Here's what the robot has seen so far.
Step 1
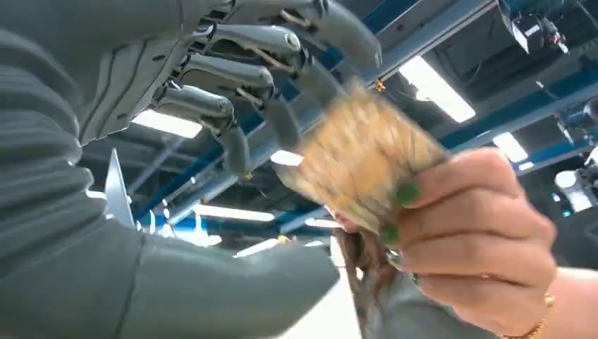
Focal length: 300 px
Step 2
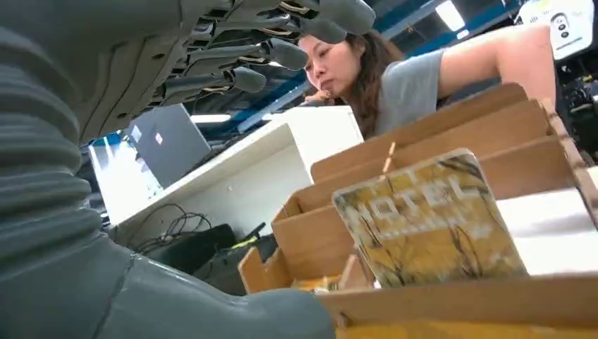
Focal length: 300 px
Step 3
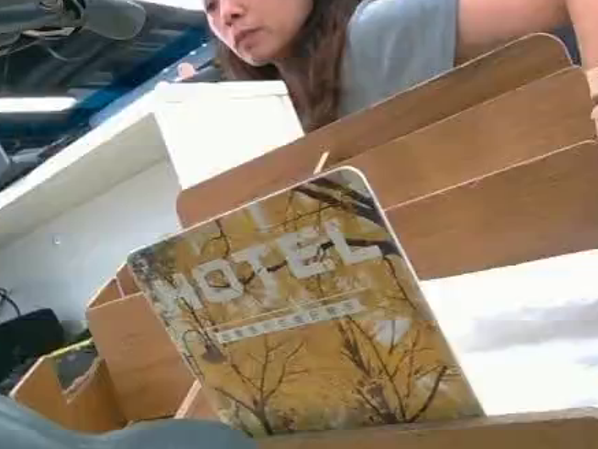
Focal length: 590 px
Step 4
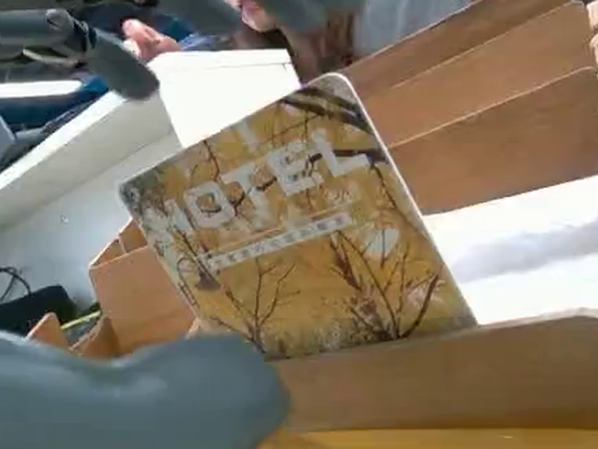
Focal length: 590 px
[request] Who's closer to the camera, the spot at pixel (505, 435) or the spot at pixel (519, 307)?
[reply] The spot at pixel (505, 435).
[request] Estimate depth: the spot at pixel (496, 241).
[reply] 135 mm.
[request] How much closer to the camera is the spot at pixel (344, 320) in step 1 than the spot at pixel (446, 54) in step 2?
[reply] 171 mm.
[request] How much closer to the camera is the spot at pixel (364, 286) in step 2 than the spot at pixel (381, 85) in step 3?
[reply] 517 mm.
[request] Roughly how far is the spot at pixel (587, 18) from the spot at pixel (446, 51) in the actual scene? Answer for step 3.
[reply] 129 mm.
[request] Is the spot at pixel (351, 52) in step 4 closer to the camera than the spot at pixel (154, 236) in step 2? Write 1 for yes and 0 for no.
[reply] 1
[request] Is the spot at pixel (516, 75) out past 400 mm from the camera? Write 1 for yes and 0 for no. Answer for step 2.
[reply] 1
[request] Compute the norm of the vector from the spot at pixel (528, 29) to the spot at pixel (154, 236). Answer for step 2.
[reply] 1098 mm.
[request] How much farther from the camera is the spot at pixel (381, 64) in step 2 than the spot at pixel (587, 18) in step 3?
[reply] 152 mm.
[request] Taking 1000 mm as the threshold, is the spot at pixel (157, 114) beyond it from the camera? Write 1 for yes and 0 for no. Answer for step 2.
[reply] 0
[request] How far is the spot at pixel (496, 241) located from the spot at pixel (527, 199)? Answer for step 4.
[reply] 19 mm.
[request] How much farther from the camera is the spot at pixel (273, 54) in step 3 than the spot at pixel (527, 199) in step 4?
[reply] 580 mm.
